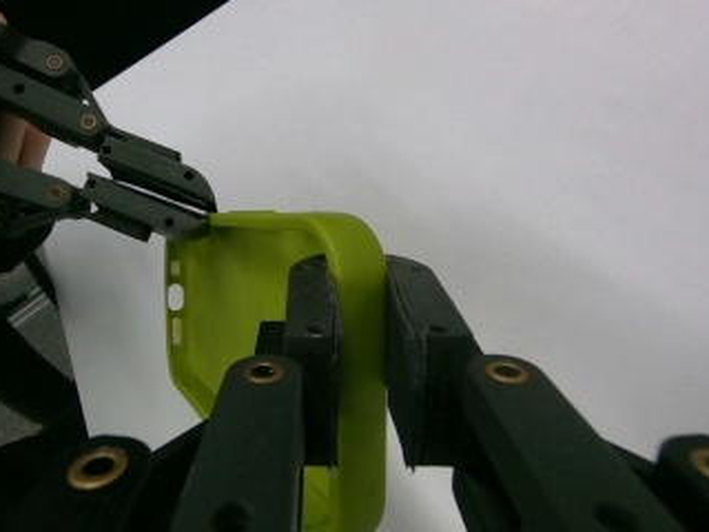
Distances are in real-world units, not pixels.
the spot at column 309, row 76 ↔ the spot at column 552, row 253 distance	10 inches
the spot at column 40, row 324 distance to camera	48 inches
straight-line distance the spot at column 446, row 338 to the spot at column 40, row 324	57 inches
excess range of the spot at column 309, row 76 relative to the spot at column 23, row 65	9 inches
